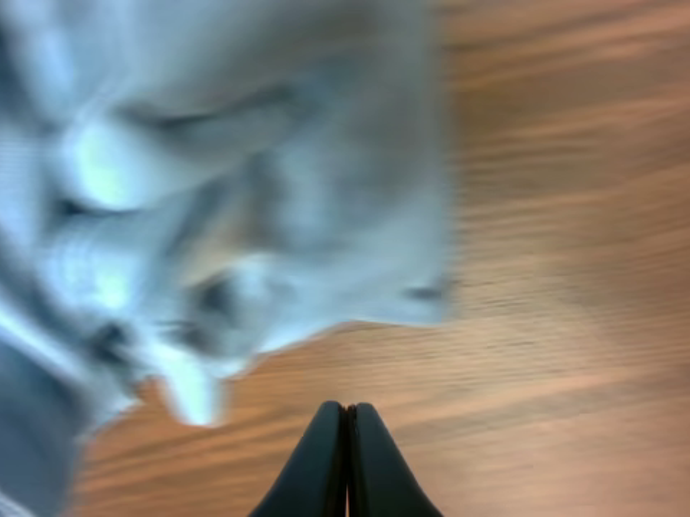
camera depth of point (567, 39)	12.8 cm
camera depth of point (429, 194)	15.1 cm
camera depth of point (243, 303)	15.4 cm
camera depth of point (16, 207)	15.2 cm
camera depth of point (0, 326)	16.0 cm
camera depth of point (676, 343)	16.0 cm
